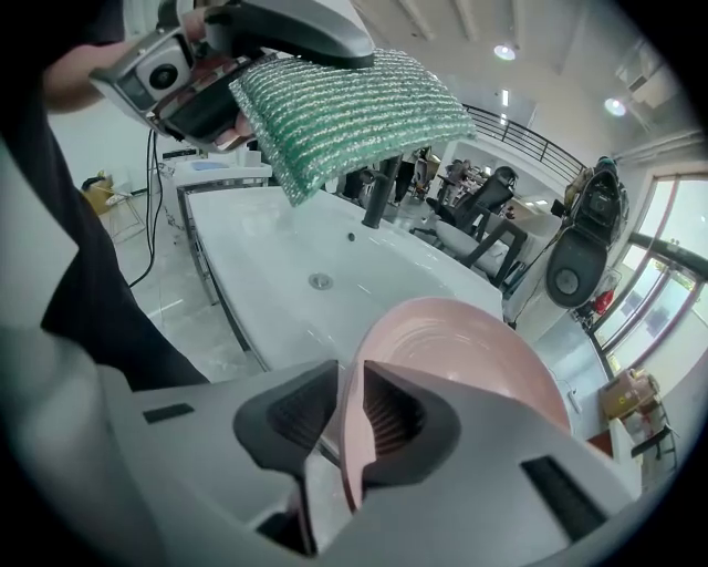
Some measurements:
Is a round pink plate visible?
Answer:
yes
